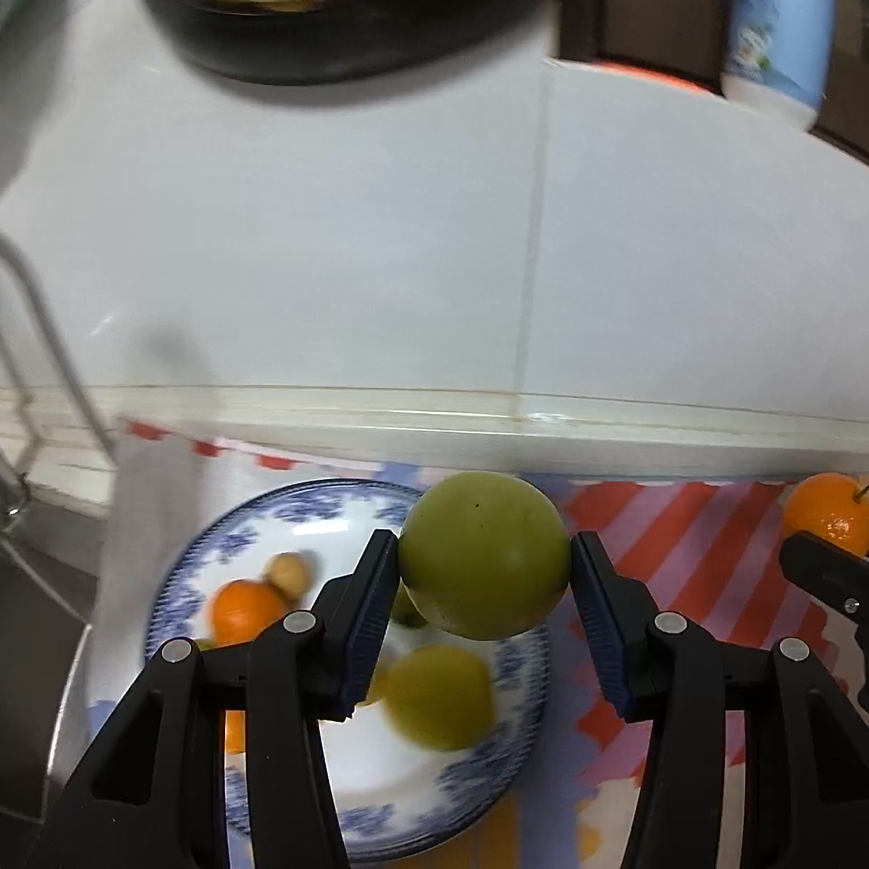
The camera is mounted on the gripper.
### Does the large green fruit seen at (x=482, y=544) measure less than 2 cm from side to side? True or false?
false

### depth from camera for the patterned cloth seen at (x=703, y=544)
Depth: 24.9 cm.

